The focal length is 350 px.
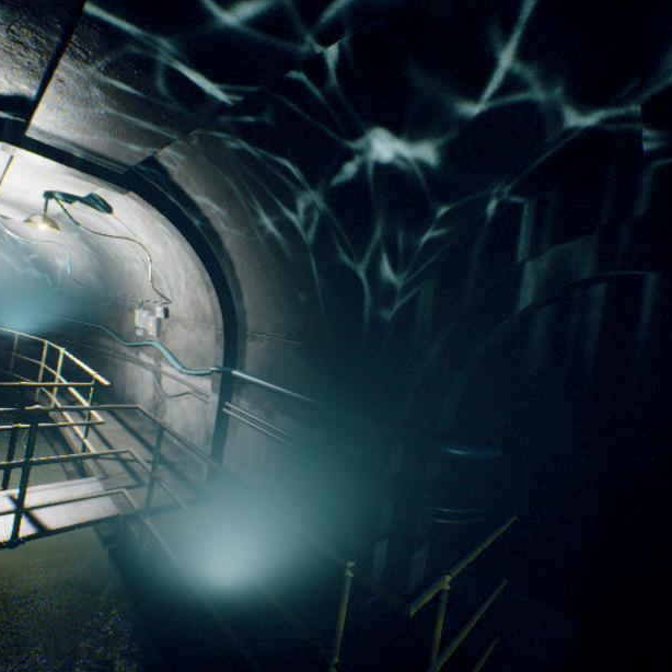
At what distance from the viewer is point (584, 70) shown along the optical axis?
1.64 meters

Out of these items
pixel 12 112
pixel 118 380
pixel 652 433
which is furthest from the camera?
pixel 118 380

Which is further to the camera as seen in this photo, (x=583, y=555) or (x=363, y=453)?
(x=363, y=453)

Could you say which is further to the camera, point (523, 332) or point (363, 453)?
point (363, 453)

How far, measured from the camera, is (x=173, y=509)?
13.9 ft

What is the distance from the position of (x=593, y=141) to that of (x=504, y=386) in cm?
189

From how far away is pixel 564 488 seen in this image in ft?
8.90

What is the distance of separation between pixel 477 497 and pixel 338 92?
10.8ft

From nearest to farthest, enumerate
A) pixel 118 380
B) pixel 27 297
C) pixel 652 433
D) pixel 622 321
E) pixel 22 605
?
pixel 652 433, pixel 622 321, pixel 22 605, pixel 118 380, pixel 27 297

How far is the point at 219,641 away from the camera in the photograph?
8.64 feet

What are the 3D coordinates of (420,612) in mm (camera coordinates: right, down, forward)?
(802, 2616, 3357)

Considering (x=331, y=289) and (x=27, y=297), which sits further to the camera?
(x=27, y=297)

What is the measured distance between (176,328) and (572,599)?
6572 millimetres

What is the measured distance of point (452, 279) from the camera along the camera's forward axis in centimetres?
300

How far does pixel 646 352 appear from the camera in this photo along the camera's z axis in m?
2.48

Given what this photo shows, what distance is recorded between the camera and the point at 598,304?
2.69 metres

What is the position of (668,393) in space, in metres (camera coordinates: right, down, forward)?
(2.25, 0.39, 2.38)

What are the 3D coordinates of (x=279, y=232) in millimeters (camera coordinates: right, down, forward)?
(-582, -1068, 3587)

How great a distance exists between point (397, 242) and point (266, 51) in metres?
1.49

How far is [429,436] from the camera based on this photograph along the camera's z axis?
10.5 ft

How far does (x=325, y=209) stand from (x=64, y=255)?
29.9ft

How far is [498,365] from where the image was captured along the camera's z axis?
3.13m

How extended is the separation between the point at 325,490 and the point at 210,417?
2242 mm
